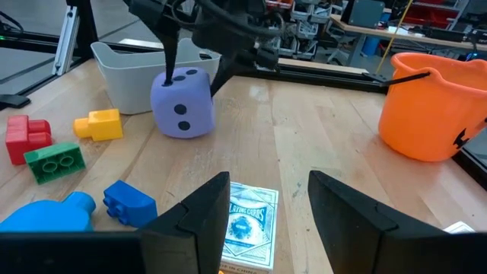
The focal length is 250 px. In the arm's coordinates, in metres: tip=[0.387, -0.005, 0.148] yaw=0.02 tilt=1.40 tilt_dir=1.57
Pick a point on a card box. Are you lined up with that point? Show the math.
Card box: at (247, 224)
Spot straight below the gripper: below the picture
Gap right in the picture ≈ 0.006 m
Gap up in the picture ≈ 0.077 m
Picture right, in the arm's axes = (cos(yaw), sin(yaw)) = (cos(0.02), sin(0.02)) = (1.000, 0.020)
Picture up, in the arm's axes = (-sin(yaw), cos(yaw)) = (-0.020, 1.000)
Move = gap right × picture right + gap up × picture up = 0.006 × (1.000, 0.020) + 0.077 × (-0.020, 1.000) = (0.004, 0.077) m
Goal = tip + move = (0.387, -0.005) + (0.004, 0.077) = (0.391, 0.072) m
Distance to move = √(0.004² + 0.077²) = 0.077 m
Lined up (within 0.02 m)? 0.077 ≥ 0.02, so no
